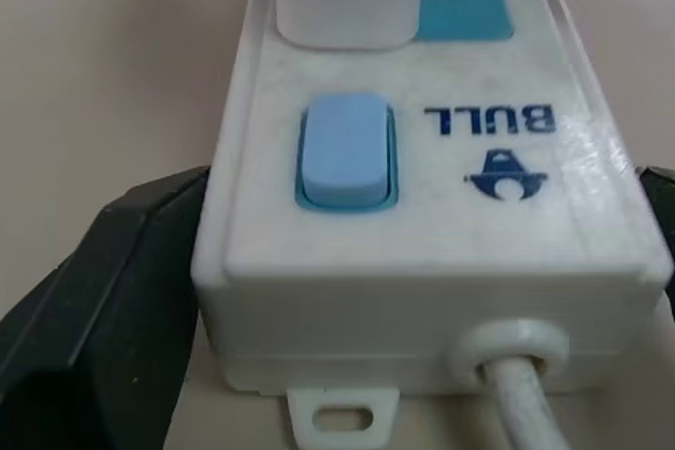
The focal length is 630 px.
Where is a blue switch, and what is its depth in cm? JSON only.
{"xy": [344, 151], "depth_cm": 8.5}
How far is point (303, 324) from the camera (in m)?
0.083
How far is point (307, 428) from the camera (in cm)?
9.2
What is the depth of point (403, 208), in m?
0.081
